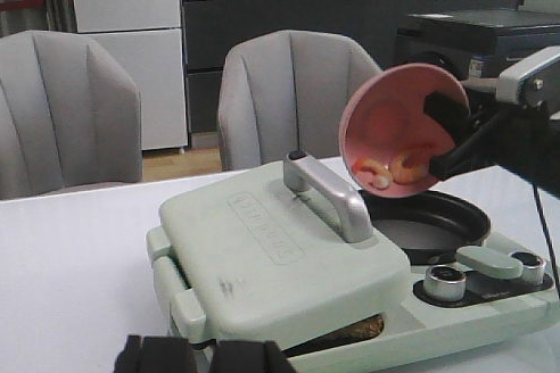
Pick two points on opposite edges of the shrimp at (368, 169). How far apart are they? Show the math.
Physical span ~ 4.3 cm
Opposite edges: (356, 161), (390, 183)
Apparent span = sqrt((390 - 356)**2 + (183 - 161)**2) = 40 px
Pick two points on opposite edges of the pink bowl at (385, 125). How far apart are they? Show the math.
Physical span ~ 13.2 cm
Opposite edges: (369, 191), (428, 65)
Apparent span = sqrt((428 - 369)**2 + (191 - 65)**2) = 139 px
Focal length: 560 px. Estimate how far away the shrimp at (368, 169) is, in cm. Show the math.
Depth = focal length * physical span / apparent span = 560 * 4.3 / 40 = 60.2 cm
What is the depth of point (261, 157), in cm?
145.9
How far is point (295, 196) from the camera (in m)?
0.55
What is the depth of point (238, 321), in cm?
42.0
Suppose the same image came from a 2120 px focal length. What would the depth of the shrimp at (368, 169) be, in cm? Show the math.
Depth = focal length * physical span / apparent span = 2120 * 4.3 / 40 = 227.9 cm
